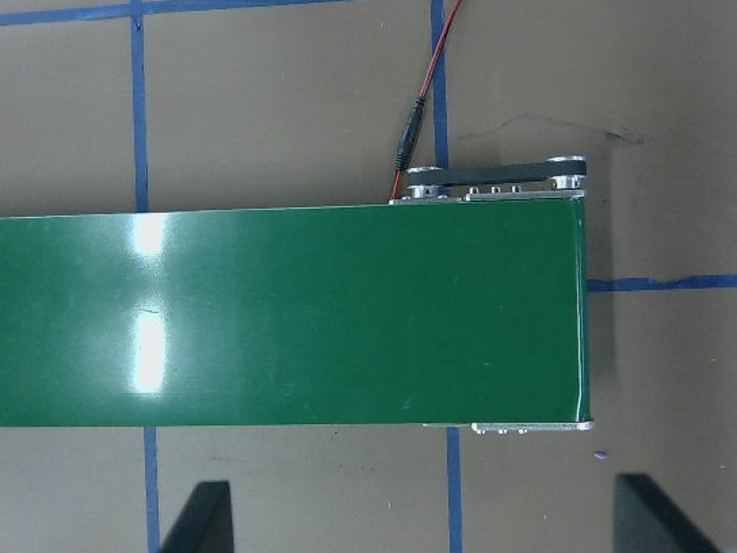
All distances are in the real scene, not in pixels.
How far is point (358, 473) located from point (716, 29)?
442 millimetres

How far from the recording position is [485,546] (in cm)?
49.7

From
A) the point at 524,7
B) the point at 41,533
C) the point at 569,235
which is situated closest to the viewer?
the point at 569,235

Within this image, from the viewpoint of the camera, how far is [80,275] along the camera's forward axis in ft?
1.450

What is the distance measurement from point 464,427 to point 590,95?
0.905 ft

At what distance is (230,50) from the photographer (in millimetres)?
496

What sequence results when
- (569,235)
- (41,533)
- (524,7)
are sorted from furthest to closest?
(41,533) → (524,7) → (569,235)

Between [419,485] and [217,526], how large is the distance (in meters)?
0.388

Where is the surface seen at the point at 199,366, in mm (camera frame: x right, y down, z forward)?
(-117, 63, 439)

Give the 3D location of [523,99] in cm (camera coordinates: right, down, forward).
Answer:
(12.1, -13.7, 48.2)

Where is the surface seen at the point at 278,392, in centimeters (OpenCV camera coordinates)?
(-6.2, 8.0, 43.5)

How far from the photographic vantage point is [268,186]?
0.498 meters

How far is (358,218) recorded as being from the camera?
0.425 m

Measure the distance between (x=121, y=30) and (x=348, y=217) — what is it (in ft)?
0.842

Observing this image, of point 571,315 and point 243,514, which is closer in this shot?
point 571,315

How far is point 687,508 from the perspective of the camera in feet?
1.592

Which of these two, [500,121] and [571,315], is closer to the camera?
[571,315]

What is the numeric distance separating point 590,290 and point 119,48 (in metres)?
0.421

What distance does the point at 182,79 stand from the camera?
500 mm

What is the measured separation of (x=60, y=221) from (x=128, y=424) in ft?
0.493

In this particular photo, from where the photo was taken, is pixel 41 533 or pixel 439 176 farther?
pixel 41 533

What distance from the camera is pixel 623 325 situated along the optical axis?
483 millimetres

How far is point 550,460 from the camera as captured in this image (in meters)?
0.491
